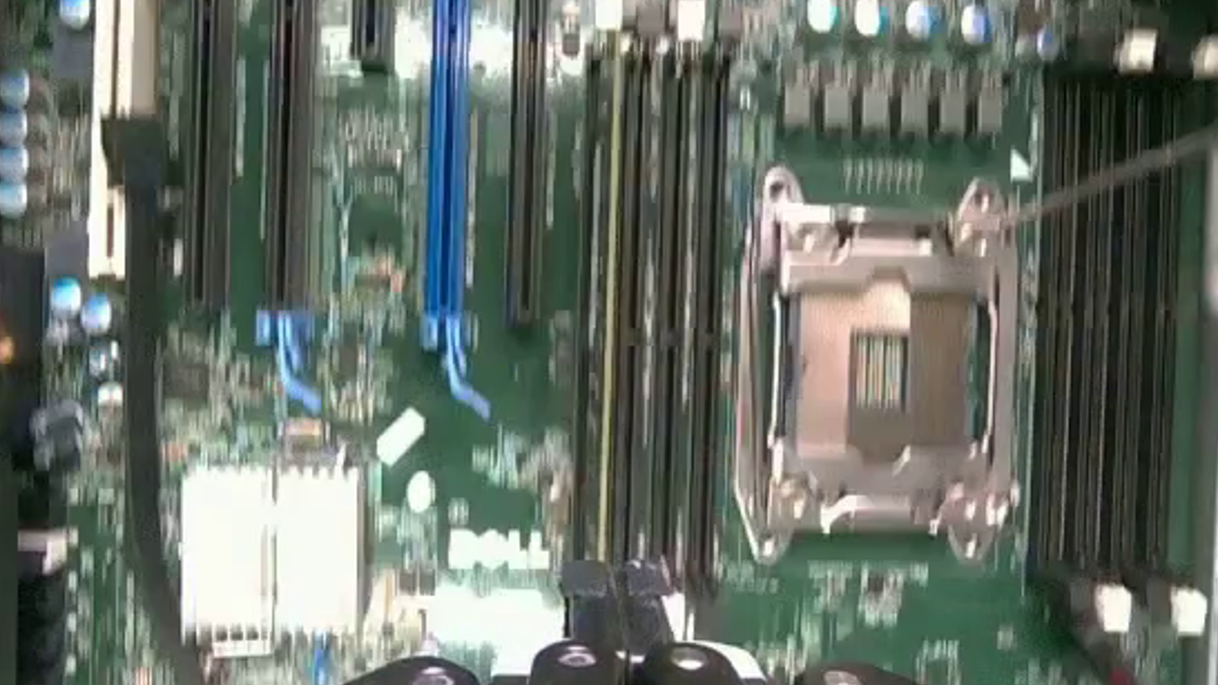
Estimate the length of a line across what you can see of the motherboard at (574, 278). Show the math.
Physical size ~ 30.6 cm
Edges: (52, 290), (1201, 265)
Size in pixels = sqrt((1201 - 52)**2 + (290 - 265)**2) = 1149 px
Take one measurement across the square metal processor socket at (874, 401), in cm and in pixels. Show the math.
Physical size ~ 8.5 cm
Edges: (873, 529), (878, 210)
Size in pixels = sqrt((878 - 873)**2 + (529 - 210)**2) = 319 px
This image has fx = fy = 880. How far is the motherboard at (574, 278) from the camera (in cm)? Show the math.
Distance from the camera = focal length * physical size / size in pixels = 880 * 30.6 / 1149 = 23.4 cm
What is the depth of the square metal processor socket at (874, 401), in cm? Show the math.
Distance from the camera = focal length * physical size / size in pixels = 880 * 8.5 / 319 = 23.4 cm
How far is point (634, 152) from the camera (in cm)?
23.1
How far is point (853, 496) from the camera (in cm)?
23.2
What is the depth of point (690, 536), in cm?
23.2
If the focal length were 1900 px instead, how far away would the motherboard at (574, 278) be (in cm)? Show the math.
Distance from the camera = focal length * physical size / size in pixels = 1900 * 30.6 / 1149 = 50.6 cm
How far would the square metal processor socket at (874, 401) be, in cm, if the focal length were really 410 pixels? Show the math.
Distance from the camera = focal length * physical size / size in pixels = 410 * 8.5 / 319 = 10.9 cm
